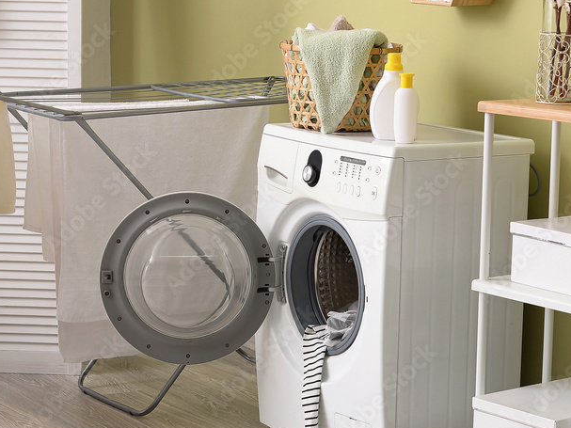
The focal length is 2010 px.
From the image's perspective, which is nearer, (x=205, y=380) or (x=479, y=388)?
(x=479, y=388)

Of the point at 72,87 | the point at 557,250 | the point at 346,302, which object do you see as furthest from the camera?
the point at 72,87

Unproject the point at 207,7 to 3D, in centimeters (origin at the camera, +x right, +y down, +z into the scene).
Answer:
(-28, -75, 731)

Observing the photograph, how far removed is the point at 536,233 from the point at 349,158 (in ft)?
1.75

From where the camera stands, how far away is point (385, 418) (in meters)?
4.81

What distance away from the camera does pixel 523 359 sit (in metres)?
5.31

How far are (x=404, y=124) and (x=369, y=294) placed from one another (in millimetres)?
412

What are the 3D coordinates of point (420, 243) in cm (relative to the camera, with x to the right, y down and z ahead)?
(32, 7, 475)

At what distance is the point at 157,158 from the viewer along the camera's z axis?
5739 millimetres

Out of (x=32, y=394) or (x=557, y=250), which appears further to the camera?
(x=32, y=394)

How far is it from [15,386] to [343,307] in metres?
1.39

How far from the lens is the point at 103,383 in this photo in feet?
21.4

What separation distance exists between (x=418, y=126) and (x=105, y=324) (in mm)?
1103

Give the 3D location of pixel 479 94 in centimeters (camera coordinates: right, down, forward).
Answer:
(52, -32, 541)

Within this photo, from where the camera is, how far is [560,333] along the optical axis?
514 cm

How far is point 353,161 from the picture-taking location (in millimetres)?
4772

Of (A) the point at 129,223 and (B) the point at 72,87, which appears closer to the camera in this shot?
(A) the point at 129,223

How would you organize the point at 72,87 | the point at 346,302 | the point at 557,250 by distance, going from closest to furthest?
the point at 557,250 → the point at 346,302 → the point at 72,87

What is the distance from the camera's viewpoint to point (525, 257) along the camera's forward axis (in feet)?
15.0

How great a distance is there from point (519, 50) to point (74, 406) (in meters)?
1.80

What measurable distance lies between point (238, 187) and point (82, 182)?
0.58 m

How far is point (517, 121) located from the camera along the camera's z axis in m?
5.26

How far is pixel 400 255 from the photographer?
4.70 metres
